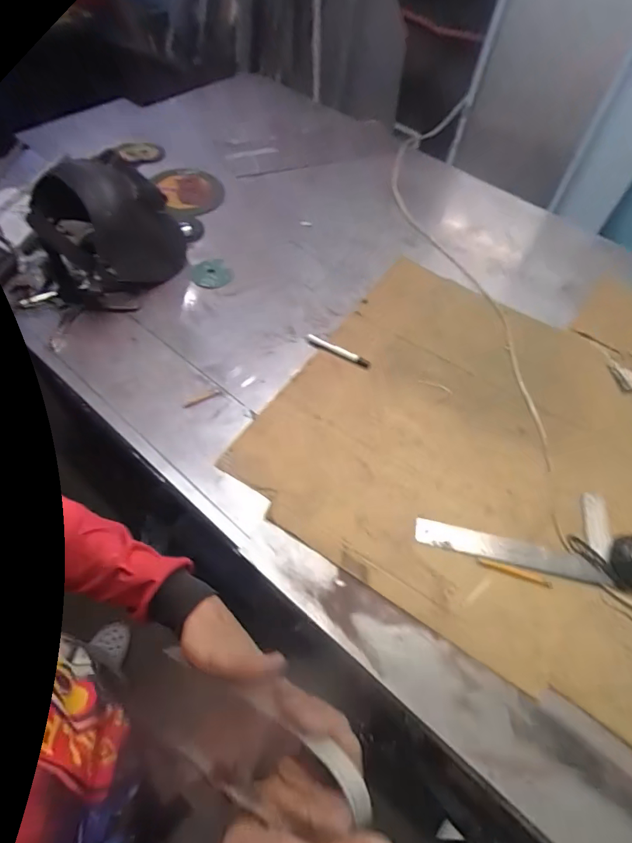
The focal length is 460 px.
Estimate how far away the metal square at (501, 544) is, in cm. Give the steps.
Edge pixels: (415, 540), (611, 540)
Actual size ~ 32.2 cm
Apparent size = 611 - 415 = 196 px
Distance from the camera = focal length * actual size / apparent size = 460 * 32.2 / 196 = 75.6 cm
